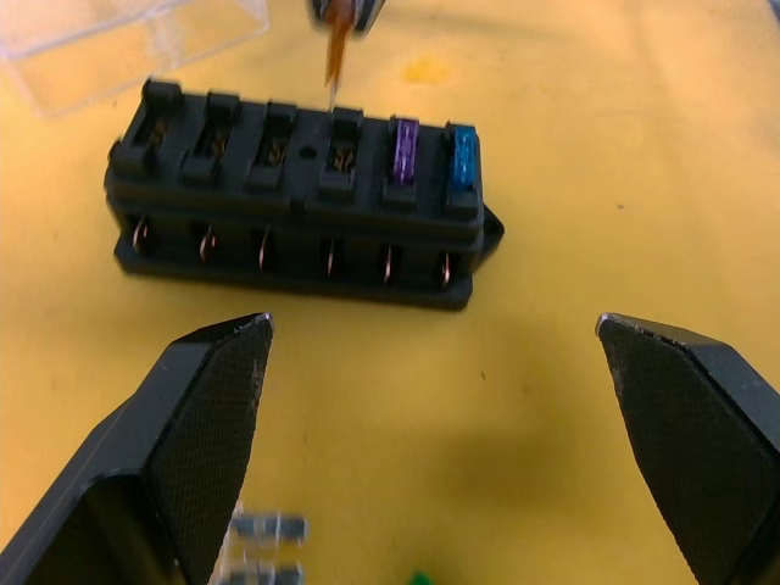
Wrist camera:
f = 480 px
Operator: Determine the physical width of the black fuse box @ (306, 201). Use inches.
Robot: I'd put it at 2.0 in.
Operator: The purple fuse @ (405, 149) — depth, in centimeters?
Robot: 12.6 cm, roughly.
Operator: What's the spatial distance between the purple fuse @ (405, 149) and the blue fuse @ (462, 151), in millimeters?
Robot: Roughly 16 mm in a straight line.
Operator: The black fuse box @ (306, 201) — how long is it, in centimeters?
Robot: I'd guess 10.8 cm.
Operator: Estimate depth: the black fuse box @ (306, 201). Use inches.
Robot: Depth: 4.7 in.
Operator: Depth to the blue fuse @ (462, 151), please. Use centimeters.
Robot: Depth: 12.9 cm.
